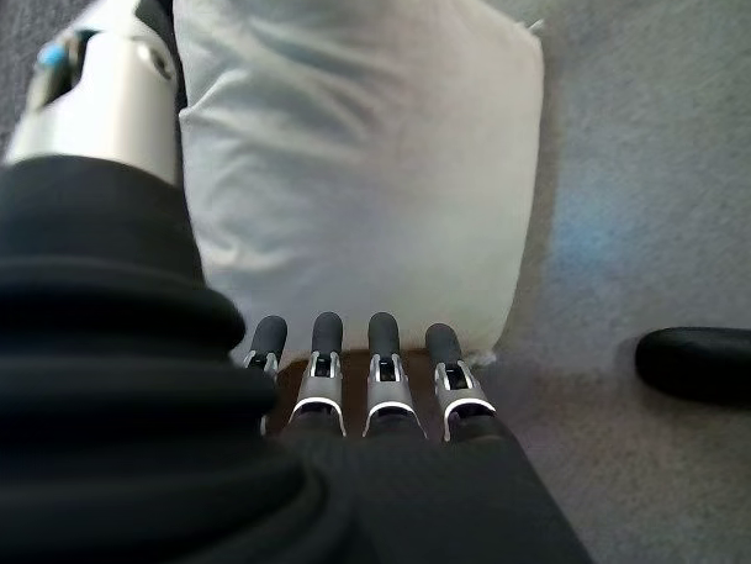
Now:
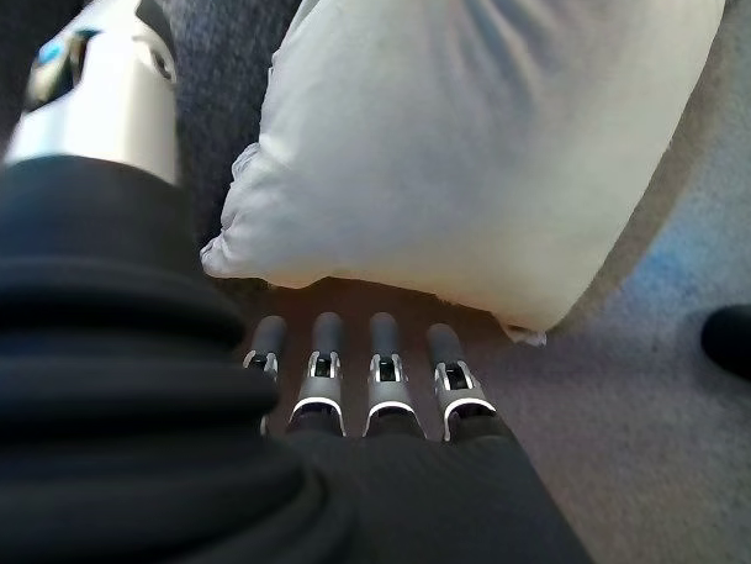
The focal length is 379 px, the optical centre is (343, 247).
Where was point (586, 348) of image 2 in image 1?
[542, 390]
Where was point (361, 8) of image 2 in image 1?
[256, 163]
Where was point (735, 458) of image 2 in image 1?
[695, 472]
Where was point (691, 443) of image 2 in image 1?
[654, 466]
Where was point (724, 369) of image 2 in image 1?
[663, 390]
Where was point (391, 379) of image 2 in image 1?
on the gripper
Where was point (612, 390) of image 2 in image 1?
[575, 427]
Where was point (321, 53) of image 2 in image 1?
[225, 211]
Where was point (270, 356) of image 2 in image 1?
on the gripper
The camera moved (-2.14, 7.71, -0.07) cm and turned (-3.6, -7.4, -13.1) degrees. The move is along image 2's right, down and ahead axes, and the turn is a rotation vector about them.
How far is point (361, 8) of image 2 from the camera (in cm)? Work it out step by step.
In image 1: (256, 163)
Lens distortion: small
Without the rotation = (256, 163) rotated by (3.6, 7.4, 13.1) degrees = (329, 127)
Disparity in y = 127 - 8 = 119 px
Pixels from centre = 127 - 247 = -120 px
Depth = (focal length · move down - pixels from centre · move ahead) / disparity = (379 · 7.71 - (-120) · (-0.07)) / 119 = (2922.09 - 8.4) / 119 = 2913.69 / 119 = 24.5 cm
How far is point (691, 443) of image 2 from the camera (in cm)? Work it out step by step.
In image 1: (654, 466)
Lens distortion: too large to triangulate
Depth by eye ≈ 34.8 cm
